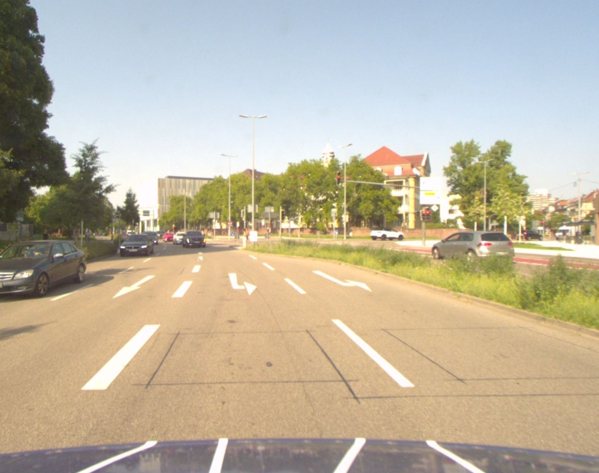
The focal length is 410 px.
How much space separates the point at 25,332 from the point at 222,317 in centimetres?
355

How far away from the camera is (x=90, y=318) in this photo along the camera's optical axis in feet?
24.2

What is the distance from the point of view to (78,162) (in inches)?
844

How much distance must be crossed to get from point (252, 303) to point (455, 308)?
4.20m

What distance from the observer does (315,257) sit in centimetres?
2035

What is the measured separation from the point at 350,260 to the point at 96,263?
1335 cm

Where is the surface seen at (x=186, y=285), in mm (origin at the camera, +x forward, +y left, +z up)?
(12330, 3651, -1532)

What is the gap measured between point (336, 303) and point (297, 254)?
12.8m

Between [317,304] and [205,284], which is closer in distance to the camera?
[317,304]

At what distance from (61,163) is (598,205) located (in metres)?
44.6

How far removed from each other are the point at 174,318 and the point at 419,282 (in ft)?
21.5

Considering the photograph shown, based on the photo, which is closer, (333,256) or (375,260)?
(375,260)

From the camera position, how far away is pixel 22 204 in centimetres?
2336

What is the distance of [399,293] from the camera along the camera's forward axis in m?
10.8

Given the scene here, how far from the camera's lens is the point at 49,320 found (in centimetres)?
724

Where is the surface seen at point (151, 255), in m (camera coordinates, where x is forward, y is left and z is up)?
(25.98, 10.16, -1.31)

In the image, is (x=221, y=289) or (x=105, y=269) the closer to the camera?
(x=221, y=289)

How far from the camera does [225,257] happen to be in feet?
77.9

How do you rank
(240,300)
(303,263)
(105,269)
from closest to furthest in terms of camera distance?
(240,300)
(105,269)
(303,263)

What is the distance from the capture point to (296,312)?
8351mm

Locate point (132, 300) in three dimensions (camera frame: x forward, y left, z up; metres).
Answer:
(9.61, 4.27, -1.62)

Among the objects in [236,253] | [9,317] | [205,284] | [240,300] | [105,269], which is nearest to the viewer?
[9,317]

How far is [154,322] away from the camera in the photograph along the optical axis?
7.15 metres
